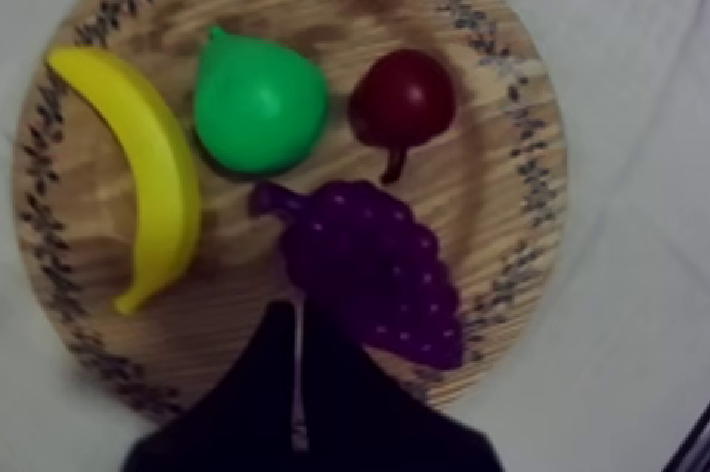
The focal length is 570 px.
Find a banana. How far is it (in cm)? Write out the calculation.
Position in the image: (102, 75)
Endpoints: (104, 50), (168, 285)
Size in the image = sqrt((168 - 104)^2 + (285 - 50)^2) = 244 px
True size: about 13.3 cm
Depth = focal length * true size / size in the image = 570 * 13.3 / 244 = 31.1 cm
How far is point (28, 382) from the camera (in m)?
0.331
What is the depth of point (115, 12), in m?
0.321
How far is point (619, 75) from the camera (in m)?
0.307
